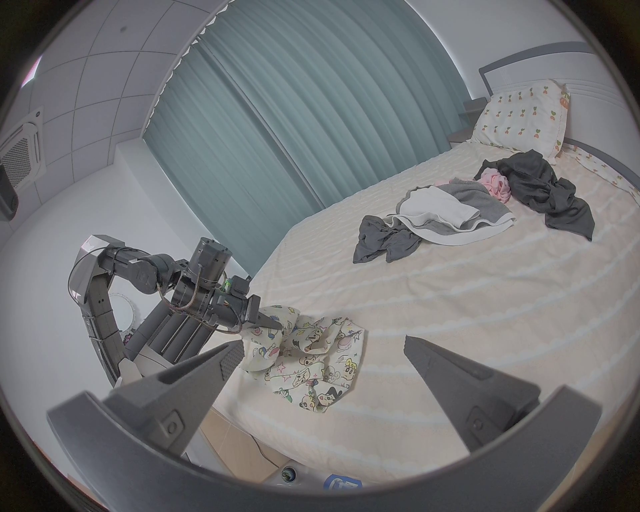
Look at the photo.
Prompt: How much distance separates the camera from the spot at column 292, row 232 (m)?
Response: About 1.531 m from the camera.

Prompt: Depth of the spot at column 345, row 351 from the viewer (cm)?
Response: Its depth is about 33.7 cm.

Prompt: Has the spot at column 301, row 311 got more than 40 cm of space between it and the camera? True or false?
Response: True.

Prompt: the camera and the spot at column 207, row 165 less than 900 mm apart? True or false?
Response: False.

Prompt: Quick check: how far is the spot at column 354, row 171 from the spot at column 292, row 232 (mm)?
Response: 788 mm

